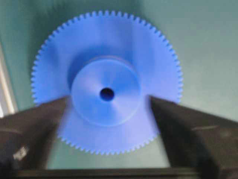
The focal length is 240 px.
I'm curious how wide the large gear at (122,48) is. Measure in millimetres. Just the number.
99
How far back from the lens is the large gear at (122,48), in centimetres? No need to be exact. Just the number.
19
